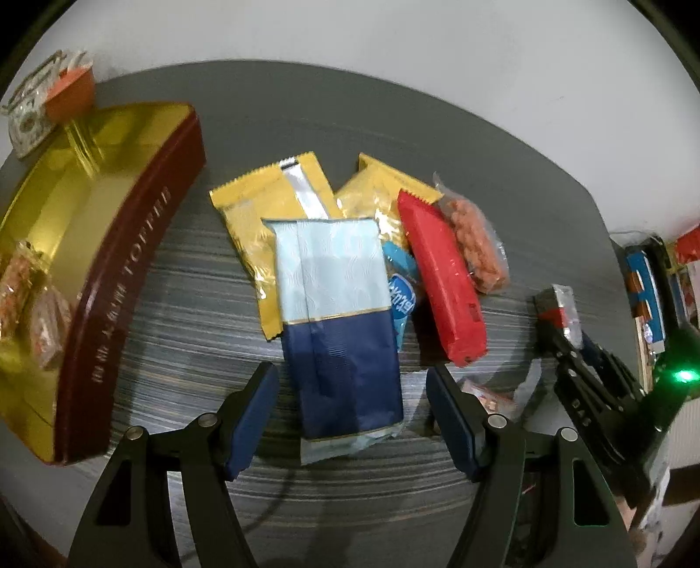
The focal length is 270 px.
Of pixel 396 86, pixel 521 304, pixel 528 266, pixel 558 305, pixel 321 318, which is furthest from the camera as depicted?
pixel 396 86

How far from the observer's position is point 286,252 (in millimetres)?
120

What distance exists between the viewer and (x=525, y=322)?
0.640 feet

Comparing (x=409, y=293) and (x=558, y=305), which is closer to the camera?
(x=409, y=293)

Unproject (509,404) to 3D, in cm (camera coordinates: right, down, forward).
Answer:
(9.9, 6.6, 13.6)

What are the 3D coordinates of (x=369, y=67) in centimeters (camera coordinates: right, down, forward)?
(2.6, -31.1, 26.6)

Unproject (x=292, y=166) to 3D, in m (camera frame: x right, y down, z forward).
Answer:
(-0.038, -0.085, 0.157)

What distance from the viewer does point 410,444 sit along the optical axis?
14.1 centimetres

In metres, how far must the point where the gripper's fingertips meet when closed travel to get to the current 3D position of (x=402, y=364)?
0.041

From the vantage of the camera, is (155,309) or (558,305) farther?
(558,305)

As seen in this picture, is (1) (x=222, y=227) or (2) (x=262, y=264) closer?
(2) (x=262, y=264)

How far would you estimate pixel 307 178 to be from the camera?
0.157 metres

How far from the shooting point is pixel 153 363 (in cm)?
12.1

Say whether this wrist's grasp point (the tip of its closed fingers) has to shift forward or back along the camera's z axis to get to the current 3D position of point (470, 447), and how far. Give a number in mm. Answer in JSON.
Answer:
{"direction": "back", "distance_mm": 66}

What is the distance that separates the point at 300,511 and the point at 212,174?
0.232 m

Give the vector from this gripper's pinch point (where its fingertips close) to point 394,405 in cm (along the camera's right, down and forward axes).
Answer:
(2.2, 1.8, -0.7)

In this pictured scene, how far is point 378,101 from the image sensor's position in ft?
0.833

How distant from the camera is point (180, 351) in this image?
128mm

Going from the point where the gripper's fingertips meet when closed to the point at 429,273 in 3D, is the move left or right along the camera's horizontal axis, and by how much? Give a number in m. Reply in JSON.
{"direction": "right", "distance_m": 0.045}

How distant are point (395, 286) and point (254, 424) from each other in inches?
3.80

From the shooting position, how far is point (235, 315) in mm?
143

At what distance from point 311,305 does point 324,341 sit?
18mm

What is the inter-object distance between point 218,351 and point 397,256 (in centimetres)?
11.8

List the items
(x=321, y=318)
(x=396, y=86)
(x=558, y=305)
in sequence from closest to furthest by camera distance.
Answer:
(x=321, y=318)
(x=558, y=305)
(x=396, y=86)

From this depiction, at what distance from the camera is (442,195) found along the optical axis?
0.183 metres

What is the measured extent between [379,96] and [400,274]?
25.5 centimetres

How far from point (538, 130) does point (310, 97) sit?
0.379 meters
